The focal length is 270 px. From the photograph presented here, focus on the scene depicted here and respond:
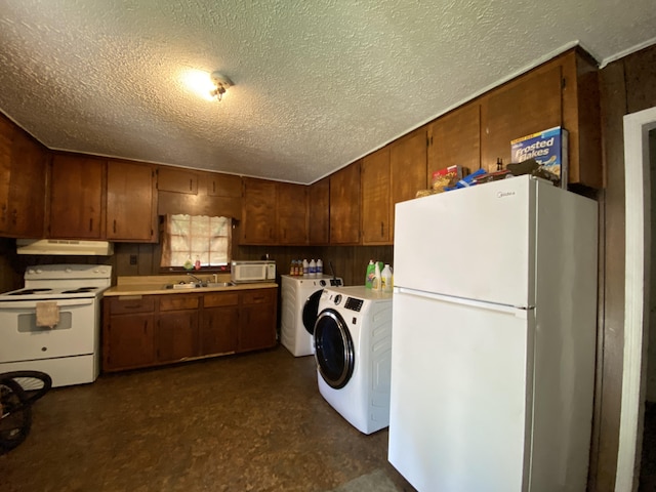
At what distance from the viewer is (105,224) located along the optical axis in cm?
297

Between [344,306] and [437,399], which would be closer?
[437,399]

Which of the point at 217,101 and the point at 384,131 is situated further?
the point at 384,131

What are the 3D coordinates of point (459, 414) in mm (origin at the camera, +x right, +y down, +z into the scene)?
(593, 760, 1229)

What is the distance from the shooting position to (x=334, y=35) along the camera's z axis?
1.25 m

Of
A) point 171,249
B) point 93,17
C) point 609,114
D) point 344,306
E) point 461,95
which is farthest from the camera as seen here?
point 171,249

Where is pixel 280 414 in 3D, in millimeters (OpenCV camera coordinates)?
(-389, 1377, 2229)

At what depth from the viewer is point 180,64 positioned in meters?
1.46

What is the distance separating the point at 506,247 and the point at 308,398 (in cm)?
215

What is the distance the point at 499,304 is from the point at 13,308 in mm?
3682

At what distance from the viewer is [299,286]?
335 centimetres

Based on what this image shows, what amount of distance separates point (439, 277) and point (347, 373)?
1119mm

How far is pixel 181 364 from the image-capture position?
3135mm

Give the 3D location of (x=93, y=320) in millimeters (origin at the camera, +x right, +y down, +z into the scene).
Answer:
(-2263, 718, 2637)

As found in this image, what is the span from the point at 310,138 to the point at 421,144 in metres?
0.96

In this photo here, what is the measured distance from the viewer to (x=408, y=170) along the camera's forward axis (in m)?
2.24

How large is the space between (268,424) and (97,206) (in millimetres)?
2837

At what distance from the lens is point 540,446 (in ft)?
3.55

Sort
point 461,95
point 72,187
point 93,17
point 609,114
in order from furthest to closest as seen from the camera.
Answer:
point 72,187
point 461,95
point 609,114
point 93,17

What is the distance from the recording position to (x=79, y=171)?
9.39 ft

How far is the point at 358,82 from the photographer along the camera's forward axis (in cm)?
160

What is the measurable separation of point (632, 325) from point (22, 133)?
4.37 meters

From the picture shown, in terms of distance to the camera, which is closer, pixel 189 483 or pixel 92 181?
pixel 189 483
